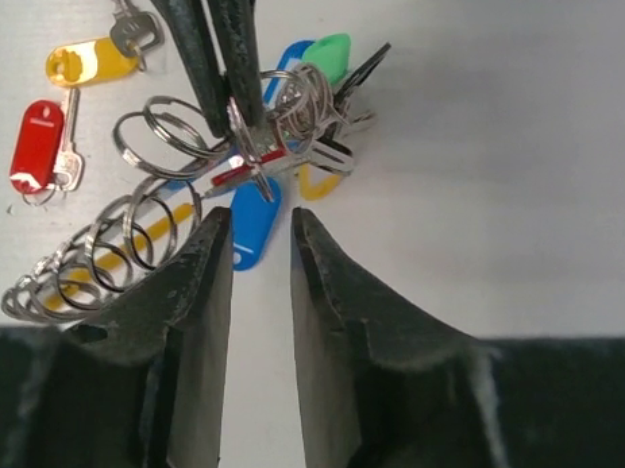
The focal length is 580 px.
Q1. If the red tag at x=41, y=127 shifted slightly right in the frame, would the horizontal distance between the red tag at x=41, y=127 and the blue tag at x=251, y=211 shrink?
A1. yes

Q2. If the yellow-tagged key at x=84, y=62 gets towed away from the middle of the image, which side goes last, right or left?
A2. right

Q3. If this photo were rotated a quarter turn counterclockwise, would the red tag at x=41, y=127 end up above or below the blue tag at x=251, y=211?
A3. below

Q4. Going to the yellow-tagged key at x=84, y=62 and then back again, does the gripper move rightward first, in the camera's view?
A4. no

